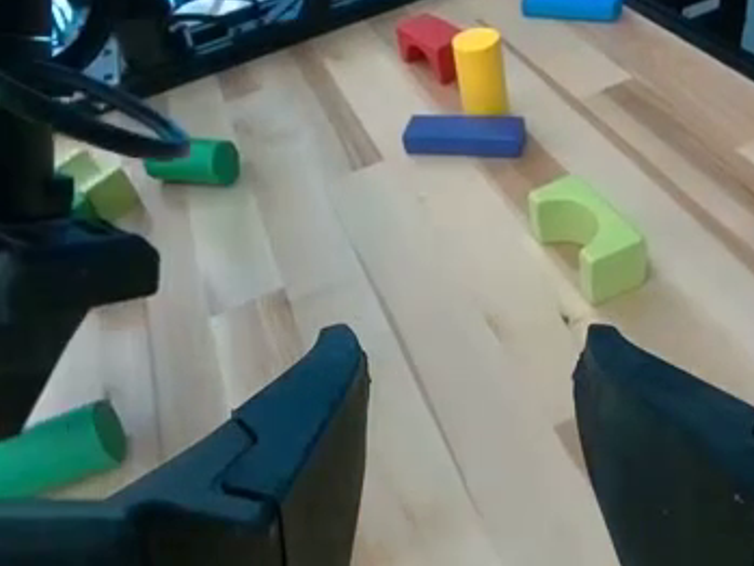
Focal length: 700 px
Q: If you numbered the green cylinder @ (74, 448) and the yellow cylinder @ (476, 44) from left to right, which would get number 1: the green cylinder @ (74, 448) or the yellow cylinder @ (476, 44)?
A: the green cylinder
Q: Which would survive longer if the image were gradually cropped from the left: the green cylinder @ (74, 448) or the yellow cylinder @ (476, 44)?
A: the yellow cylinder
